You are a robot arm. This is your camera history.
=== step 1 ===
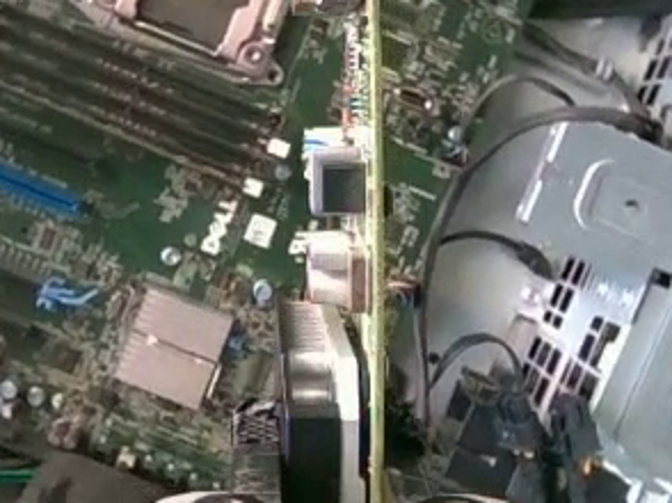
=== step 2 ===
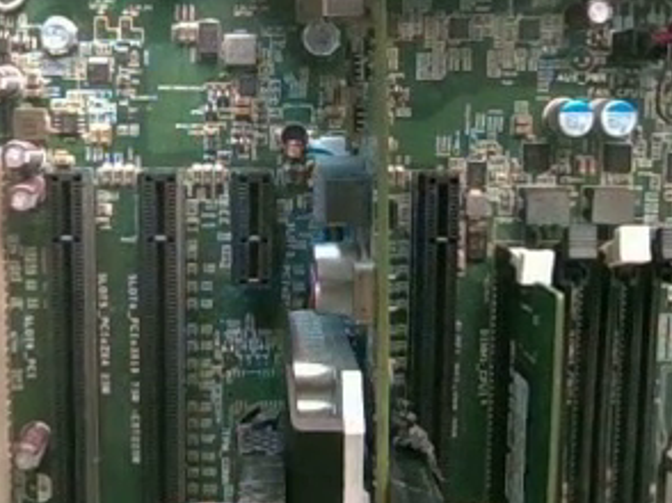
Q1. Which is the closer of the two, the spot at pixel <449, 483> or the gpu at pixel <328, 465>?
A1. The gpu at pixel <328, 465>

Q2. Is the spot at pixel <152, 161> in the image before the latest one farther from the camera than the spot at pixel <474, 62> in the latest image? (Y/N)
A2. Y

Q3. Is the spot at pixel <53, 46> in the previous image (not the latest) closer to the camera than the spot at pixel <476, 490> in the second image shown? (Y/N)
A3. N

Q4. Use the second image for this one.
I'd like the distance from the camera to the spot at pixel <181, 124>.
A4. Approximately 0.199 m

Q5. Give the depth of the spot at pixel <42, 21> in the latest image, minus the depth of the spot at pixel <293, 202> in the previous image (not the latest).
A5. -0.215 m

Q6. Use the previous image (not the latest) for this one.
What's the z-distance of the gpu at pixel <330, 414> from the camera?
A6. Approximately 0.129 m

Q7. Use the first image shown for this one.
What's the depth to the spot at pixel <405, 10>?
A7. Approximately 0.402 m

